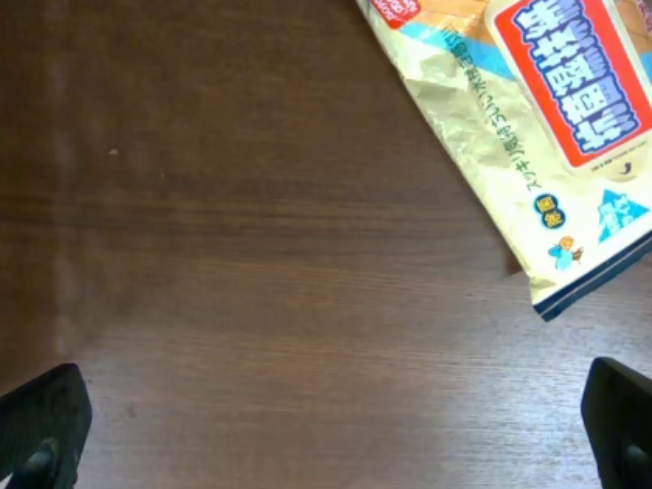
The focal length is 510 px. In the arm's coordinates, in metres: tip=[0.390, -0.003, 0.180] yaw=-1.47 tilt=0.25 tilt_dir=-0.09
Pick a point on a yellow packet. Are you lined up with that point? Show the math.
Yellow packet: pixel (505, 13)
Where the gripper would land: (322, 200)
Gap right in the picture ~ 0.084 m
Gap up in the picture ~ 0.094 m
Picture right, in the arm's axes = (cos(yaw), sin(yaw)) = (cos(-1.47), sin(-1.47)) = (0.101, -0.995)
Picture up, in the arm's axes = (-sin(yaw), cos(yaw)) = (0.995, 0.101)
Move = gap right * picture right + gap up * picture up = 0.084 * (0.101, -0.995) + 0.094 * (0.995, 0.101) = (0.102, -0.074) m
Target = tip + move = (0.390, -0.003) + (0.102, -0.074) = (0.492, -0.077) m
Length of the move = sqrt(0.102**2 + (-0.074)**2) = 0.126 m
Lined up (within 0.02 m)? 0.126 >= 0.02, so no
